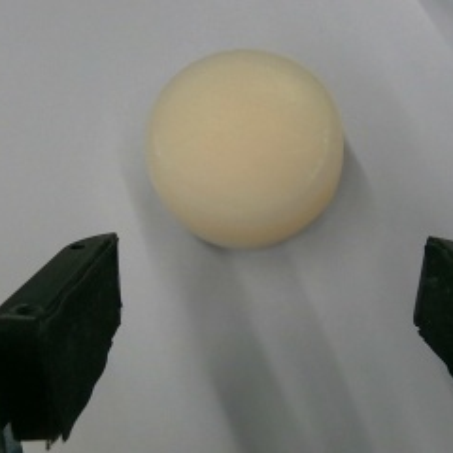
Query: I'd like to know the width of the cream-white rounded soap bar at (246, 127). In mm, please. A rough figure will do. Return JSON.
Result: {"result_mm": 62}
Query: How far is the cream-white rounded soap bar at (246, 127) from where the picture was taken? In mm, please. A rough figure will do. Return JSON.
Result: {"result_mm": 128}
